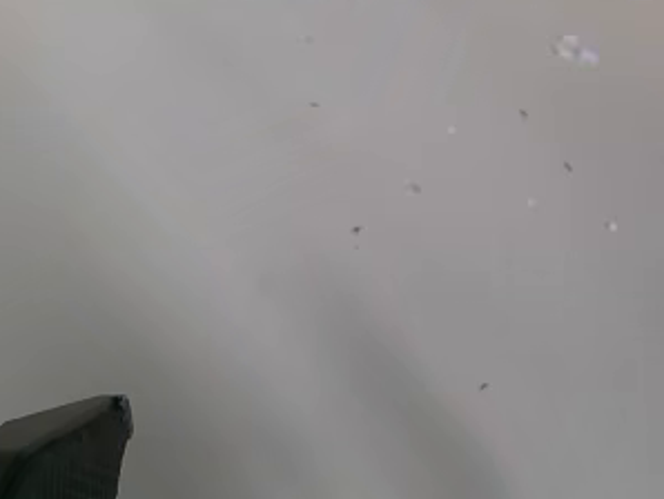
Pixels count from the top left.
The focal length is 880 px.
greater camera distance (the spot at [237, 1], the spot at [72, 277])	the spot at [237, 1]
the spot at [533, 161] compared to the spot at [471, 482], nearer	the spot at [471, 482]
lens-to-spot at [255, 377] distance	18.3cm
depth at the spot at [279, 214]	20.9cm
